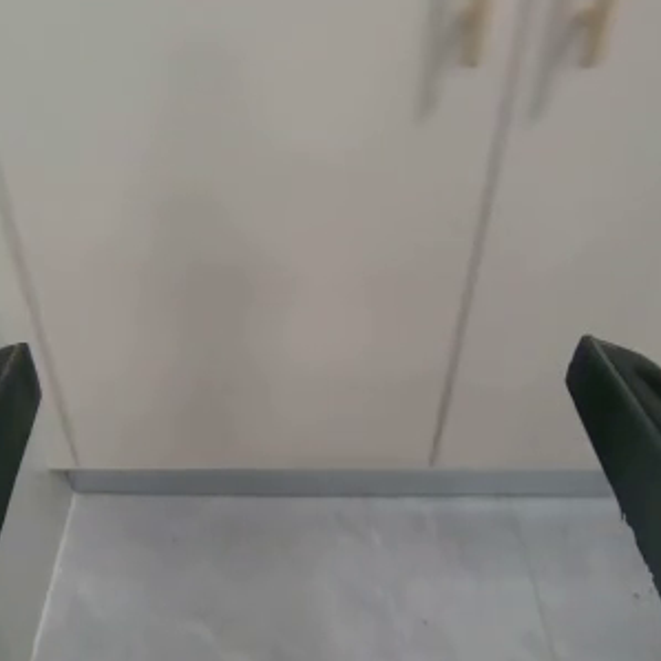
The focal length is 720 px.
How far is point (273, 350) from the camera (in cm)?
70.2
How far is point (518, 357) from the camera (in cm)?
70.5
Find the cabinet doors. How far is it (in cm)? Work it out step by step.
Position in the image: (257, 211)
Edges: (18, 227), (478, 227)
Apparent span = 478 - 18 = 460 px
True span ~ 39.3 cm
Depth = focal length * true span / apparent span = 720 * 39.3 / 460 = 61.5 cm
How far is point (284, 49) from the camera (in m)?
0.509
